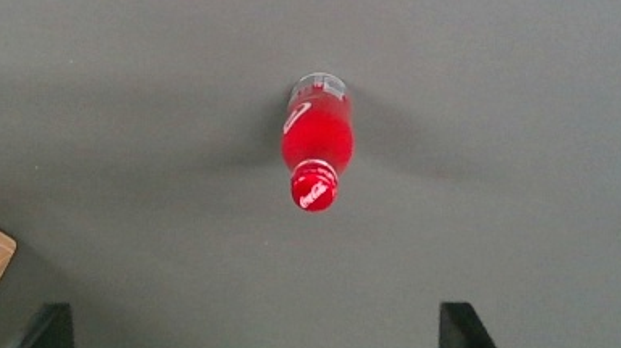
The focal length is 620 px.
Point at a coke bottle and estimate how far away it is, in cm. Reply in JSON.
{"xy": [318, 126], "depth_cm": 42.6}
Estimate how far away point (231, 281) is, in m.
0.604
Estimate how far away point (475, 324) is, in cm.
12.3
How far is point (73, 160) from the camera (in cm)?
57.6
